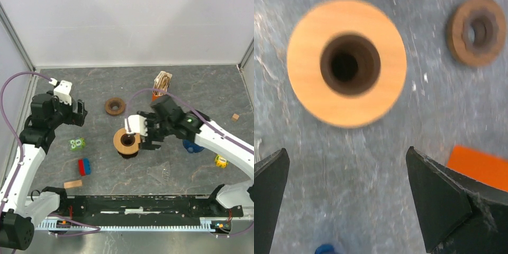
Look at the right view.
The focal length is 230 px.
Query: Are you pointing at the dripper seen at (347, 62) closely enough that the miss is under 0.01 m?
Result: No.
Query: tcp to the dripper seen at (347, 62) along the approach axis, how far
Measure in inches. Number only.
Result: 5.1
